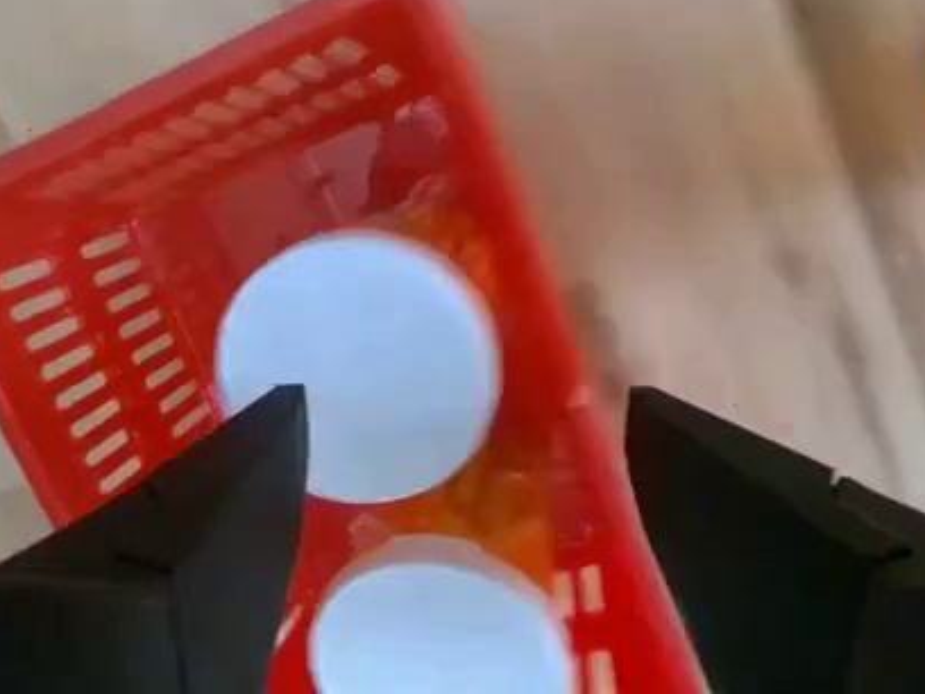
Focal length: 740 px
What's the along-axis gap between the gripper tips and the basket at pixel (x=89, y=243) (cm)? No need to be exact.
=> About 7 cm
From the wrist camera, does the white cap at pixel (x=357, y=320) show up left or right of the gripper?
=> Left
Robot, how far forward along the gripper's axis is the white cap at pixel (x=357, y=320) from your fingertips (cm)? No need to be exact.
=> About 1 cm
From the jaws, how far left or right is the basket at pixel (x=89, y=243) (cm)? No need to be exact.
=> 9 cm left
